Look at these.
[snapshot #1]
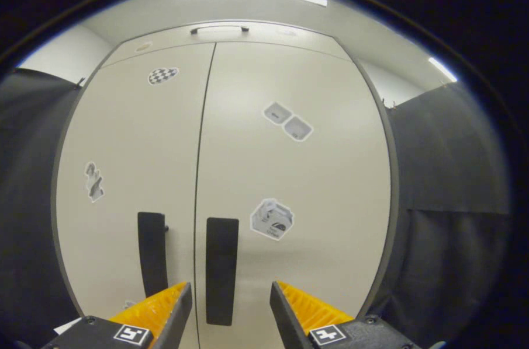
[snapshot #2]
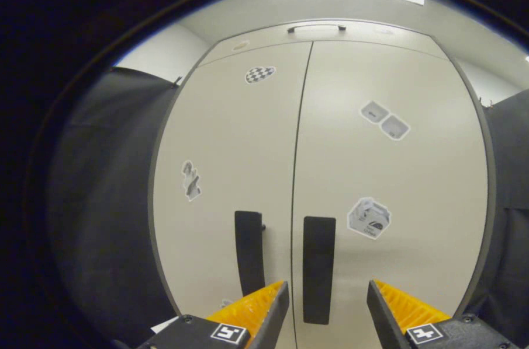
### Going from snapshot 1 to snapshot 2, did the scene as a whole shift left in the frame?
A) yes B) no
B

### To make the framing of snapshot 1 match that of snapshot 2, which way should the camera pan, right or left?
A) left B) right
A

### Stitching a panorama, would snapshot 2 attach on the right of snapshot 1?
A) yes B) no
B

